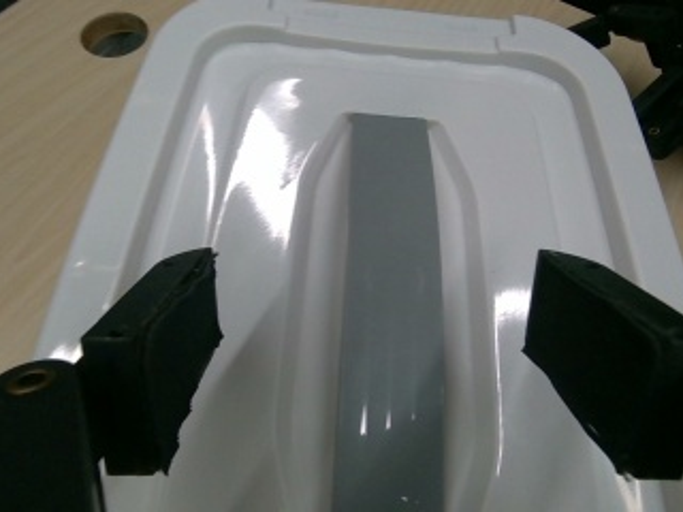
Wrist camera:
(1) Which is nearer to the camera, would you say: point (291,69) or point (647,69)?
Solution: point (291,69)
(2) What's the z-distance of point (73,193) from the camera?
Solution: 0.28 m
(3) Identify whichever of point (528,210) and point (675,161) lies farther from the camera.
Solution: point (675,161)
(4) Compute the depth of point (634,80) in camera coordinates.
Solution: 0.37 m
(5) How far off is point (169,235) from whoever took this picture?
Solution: 0.19 m
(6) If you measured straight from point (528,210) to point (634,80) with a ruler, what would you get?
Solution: 0.24 m
